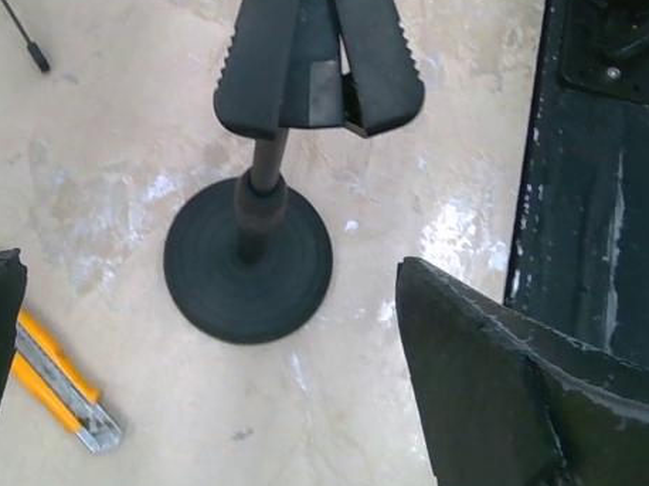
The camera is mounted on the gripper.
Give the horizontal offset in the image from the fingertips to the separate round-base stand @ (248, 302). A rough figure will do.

Right 12 mm.

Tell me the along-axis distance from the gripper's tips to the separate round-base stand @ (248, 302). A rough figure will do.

About 107 mm.

